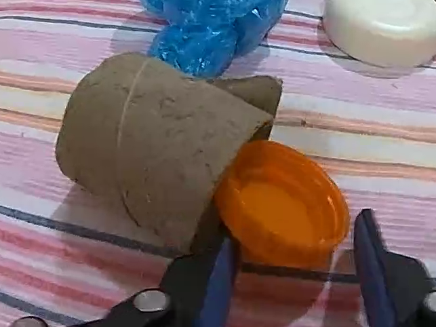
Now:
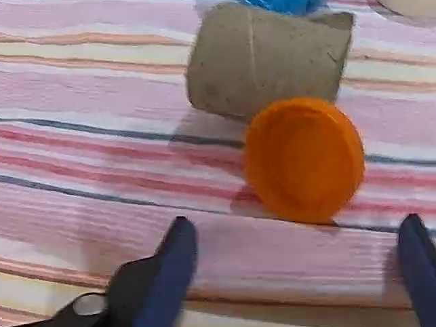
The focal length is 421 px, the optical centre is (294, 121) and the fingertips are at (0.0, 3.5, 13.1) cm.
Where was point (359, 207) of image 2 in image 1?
out of view
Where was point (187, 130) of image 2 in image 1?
[72, 217]
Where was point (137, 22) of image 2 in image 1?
[48, 59]
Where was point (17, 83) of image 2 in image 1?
out of view
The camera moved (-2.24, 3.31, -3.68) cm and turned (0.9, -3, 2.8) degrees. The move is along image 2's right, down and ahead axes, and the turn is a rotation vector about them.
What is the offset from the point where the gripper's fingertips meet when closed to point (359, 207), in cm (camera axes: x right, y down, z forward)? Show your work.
Same point in image 1: out of view, so can't triangulate
Depth by eye ~ 14.3 cm
Right of the camera = (x - centre x) * depth / focal length = (359 - 294) * 14.3 / 421 = 2.2 cm
Down from the camera = (y - centre y) * depth / focal length = (207 - 121) * 14.3 / 421 = 2.9 cm
From the fingertips = (right, down, depth) - fingertips = (2.2, 2.9, 14.3) - (0.0, 3.5, 13.1) = (2.2, -0.6, 1.2) cm
If I closed now, would that point be between the fingertips? maybe
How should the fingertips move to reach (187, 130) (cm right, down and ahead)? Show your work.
Same point in image 1: (72, 217)
Lens distortion: too large to triangulate
Depth by eye ~ 16.3 cm
Right of the camera = (x - centre x) * depth / focal length = (187 - 294) * 16.3 / 421 = -4.1 cm
Down from the camera = (y - centre y) * depth / focal length = (130 - 121) * 16.3 / 421 = 0.3 cm
From the fingertips = (right, down, depth) - fingertips = (-4.1, 0.3, 16.3) - (0.0, 3.5, 13.1) = (-4.1, -3.2, 3.2) cm
If I closed now, would that point be between the fingertips? no
